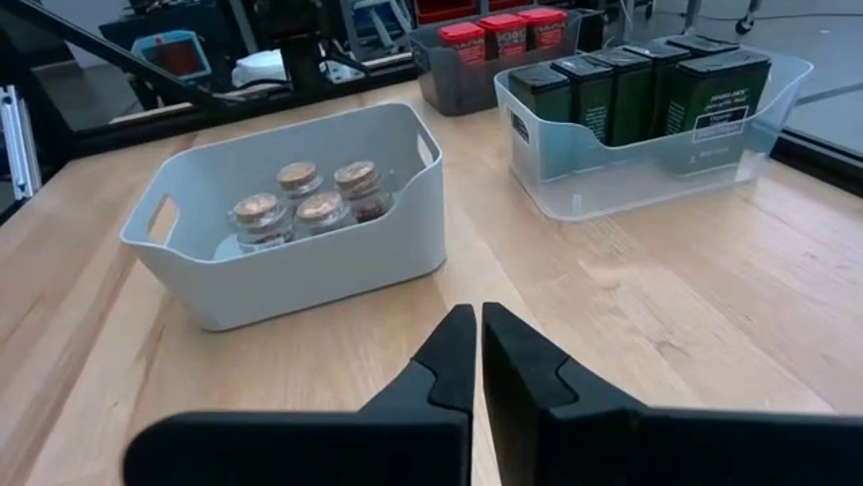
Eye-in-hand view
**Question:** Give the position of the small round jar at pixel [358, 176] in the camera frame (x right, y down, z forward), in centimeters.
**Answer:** (-5.2, -4.6, 29.4)

